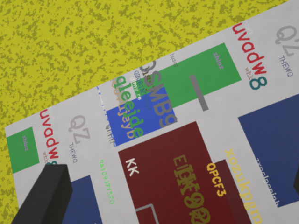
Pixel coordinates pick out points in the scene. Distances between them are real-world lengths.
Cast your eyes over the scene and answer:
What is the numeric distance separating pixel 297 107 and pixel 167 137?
9.9 centimetres

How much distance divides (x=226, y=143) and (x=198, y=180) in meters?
0.035

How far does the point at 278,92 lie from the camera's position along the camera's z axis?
21.2 cm

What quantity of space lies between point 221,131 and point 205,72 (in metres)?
0.050

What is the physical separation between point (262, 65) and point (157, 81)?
85 mm

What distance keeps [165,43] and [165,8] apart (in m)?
0.034

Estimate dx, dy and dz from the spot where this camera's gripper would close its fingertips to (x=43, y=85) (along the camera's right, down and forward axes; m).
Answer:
(-0.115, -0.053, 0.150)

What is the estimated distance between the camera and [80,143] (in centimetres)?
24.9

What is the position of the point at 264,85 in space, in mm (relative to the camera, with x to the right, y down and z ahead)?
(88, -20, 216)

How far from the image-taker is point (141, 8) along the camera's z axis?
26.2 cm

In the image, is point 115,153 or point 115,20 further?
point 115,20

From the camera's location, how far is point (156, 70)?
0.800ft

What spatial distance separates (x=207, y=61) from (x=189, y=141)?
0.220 feet

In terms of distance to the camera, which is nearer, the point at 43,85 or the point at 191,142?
the point at 191,142

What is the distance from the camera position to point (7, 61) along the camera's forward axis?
11.51 inches

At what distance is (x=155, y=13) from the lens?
0.841ft

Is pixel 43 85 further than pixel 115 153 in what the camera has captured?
Yes

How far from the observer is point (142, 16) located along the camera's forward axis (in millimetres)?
260

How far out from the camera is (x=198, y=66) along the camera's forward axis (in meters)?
0.234

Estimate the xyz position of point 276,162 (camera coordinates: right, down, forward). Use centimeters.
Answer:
(9.1, 3.6, 20.2)

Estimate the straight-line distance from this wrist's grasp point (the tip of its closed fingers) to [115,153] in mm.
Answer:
122

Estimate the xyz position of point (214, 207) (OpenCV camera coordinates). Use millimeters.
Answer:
(47, 70, 208)

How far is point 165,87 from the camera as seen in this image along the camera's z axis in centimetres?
23.8
